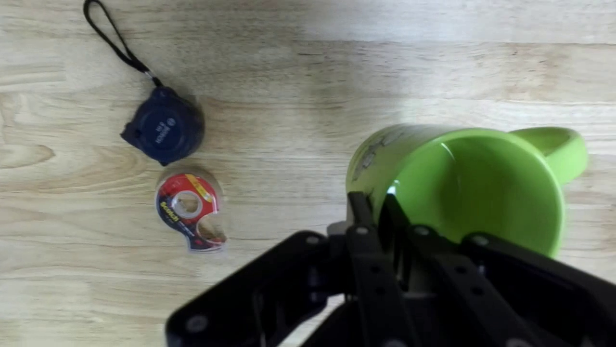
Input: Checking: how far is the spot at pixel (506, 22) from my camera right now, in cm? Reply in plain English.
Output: In camera coordinates, the spot at pixel (506, 22) has a depth of 32.3 cm.
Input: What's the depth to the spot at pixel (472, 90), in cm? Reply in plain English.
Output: Measured from the camera, the spot at pixel (472, 90) is 33.8 cm away.
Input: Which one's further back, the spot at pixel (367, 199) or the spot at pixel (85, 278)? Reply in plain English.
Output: Between the spot at pixel (85, 278) and the spot at pixel (367, 199), the one that lies farther from the camera is the spot at pixel (85, 278).
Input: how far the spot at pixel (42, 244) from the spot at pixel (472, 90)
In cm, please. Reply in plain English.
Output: Straight-line distance, the spot at pixel (42, 244) to the spot at pixel (472, 90): 47.5 cm.
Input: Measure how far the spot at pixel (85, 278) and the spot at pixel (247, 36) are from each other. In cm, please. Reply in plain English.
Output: The actual distance between the spot at pixel (85, 278) and the spot at pixel (247, 36) is close to 31.7 cm.
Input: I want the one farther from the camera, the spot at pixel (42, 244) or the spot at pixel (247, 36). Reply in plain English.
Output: For the spot at pixel (42, 244) versus the spot at pixel (247, 36), the deeper object is the spot at pixel (42, 244).
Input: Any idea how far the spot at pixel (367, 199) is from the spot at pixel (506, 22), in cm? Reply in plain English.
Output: The straight-line distance between the spot at pixel (367, 199) and the spot at pixel (506, 22) is 26.6 cm.
